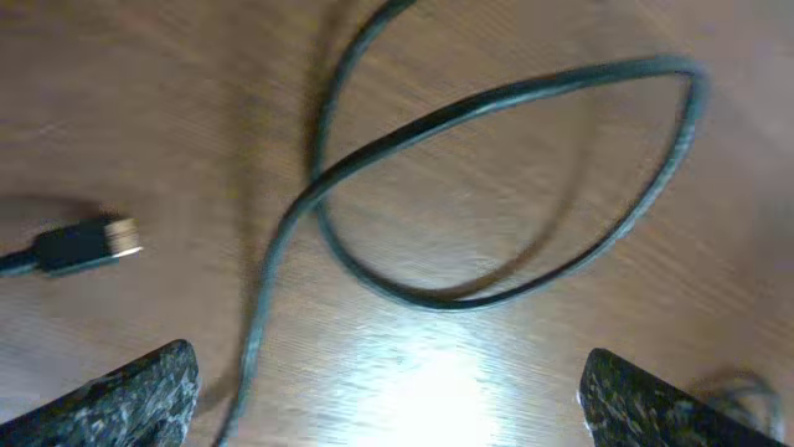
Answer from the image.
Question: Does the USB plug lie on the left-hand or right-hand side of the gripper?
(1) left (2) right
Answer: 1

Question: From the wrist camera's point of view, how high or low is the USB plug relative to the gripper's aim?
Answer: 0.4 centimeters up

